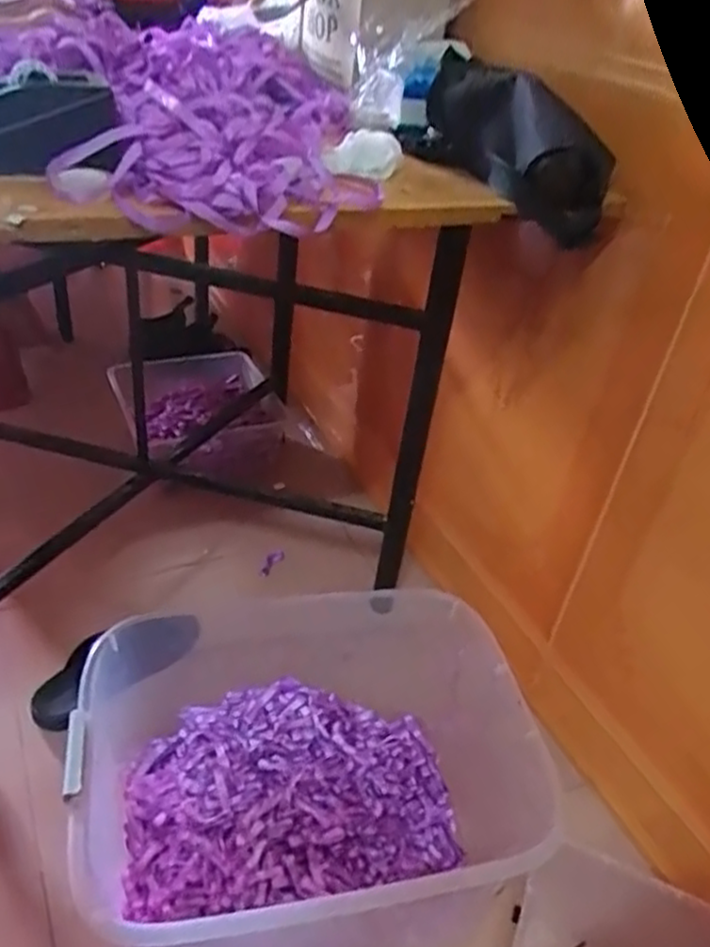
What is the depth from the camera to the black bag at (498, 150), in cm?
72.9
